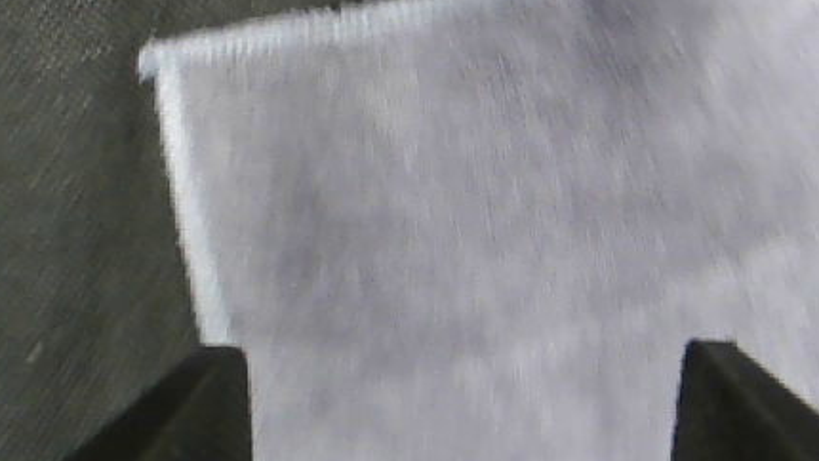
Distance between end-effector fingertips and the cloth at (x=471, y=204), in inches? 3.4 inches
